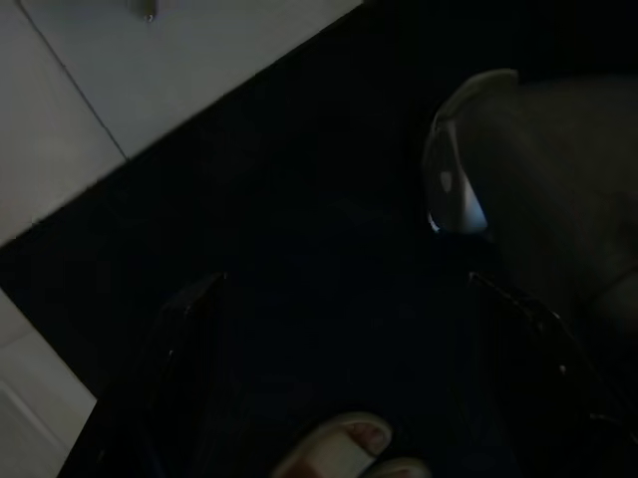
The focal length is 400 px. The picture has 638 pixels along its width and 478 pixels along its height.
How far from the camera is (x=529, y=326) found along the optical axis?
0.08 metres

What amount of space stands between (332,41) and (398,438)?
0.56 m

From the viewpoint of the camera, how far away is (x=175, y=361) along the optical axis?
7.2 cm

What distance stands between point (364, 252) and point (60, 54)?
17.90 inches

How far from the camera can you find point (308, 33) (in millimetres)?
479

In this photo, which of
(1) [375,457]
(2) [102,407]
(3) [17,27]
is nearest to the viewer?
(2) [102,407]

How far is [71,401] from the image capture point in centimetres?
59.4

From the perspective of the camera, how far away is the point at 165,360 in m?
0.07

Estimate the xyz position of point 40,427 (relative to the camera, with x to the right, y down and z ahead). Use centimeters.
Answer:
(-42.2, 28.3, 60.0)

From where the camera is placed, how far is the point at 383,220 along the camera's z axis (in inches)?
20.61

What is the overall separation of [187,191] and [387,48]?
0.31 m

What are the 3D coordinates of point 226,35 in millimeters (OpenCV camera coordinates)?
(-111, -247, 477)

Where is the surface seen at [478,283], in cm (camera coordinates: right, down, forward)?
(4.0, 1.1, 10.1)

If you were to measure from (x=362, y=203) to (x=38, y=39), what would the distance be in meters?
0.45

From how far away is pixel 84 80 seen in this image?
495mm

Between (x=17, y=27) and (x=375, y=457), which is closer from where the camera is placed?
(x=17, y=27)

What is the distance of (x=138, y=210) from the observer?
53.5 centimetres

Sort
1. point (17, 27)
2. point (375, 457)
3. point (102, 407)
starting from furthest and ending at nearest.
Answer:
point (375, 457) → point (17, 27) → point (102, 407)

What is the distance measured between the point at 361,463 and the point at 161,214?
45.2 cm

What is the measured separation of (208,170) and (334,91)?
0.19m

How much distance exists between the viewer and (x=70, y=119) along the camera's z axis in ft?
1.66

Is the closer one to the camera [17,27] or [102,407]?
[102,407]

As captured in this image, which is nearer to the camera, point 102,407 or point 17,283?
point 102,407
